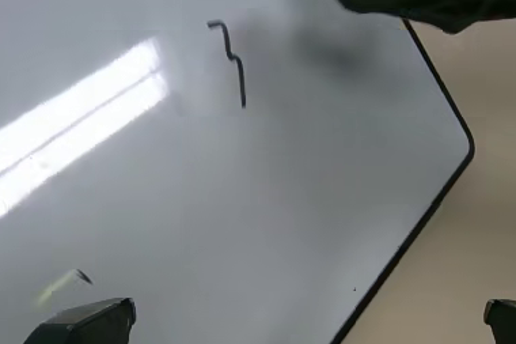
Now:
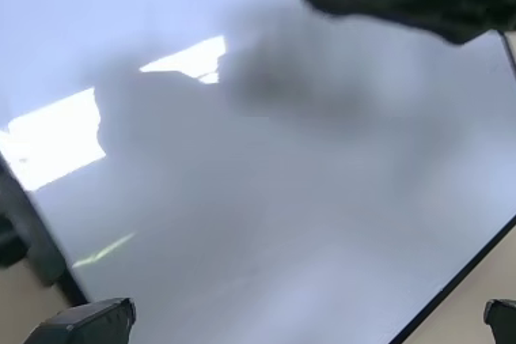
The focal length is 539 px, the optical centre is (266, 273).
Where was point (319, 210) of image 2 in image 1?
[220, 232]
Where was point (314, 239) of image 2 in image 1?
[219, 265]
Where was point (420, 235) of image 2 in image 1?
[338, 236]
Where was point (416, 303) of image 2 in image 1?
[344, 308]
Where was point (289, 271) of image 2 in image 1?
[196, 304]
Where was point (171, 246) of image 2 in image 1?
[54, 307]
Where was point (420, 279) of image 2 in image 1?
[345, 281]
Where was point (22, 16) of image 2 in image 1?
out of view
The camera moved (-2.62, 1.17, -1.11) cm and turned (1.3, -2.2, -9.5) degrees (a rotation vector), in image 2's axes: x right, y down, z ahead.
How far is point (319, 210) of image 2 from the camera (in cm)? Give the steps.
Match in image 1: (220, 232)
Lens distortion: small
Without the rotation = (220, 232) rotated by (-1.3, 2.2, 9.5) degrees = (247, 239)
Disparity in x = 247 − 319 = -72 px
Pixels from centre = 247 − 266 = -19 px
Depth = (focal length × move right − pixels from centre × move ahead) / disparity = (539 × (-2.62) − (-19) × (-1.11)) / (-72) = (-1412.18 − 21.09) / (-72) = -1433.27 / (-72) = 19.9 cm
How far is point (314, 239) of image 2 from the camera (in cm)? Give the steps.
Match in image 1: (219, 265)
Lens distortion: small
Without the rotation = (219, 265) rotated by (-1.3, 2.2, 9.5) degrees = (241, 271)
Disparity in x = 241 − 314 = -73 px
Pixels from centre = 241 − 266 = -25 px
Depth = (focal length × move right − pixels from centre × move ahead) / disparity = (539 × (-2.62) − (-25) × (-1.11)) / (-73) = (-1412.18 − 27.75) / (-73) = -1439.93 / (-73) = 19.7 cm
